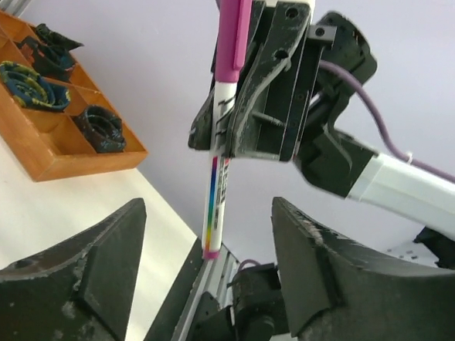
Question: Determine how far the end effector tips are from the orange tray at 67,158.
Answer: ~32.1 centimeters.

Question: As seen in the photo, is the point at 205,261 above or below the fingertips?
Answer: Below.

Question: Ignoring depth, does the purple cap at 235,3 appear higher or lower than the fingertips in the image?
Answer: Higher.

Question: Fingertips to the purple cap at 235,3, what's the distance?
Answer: ~9.0 centimeters.

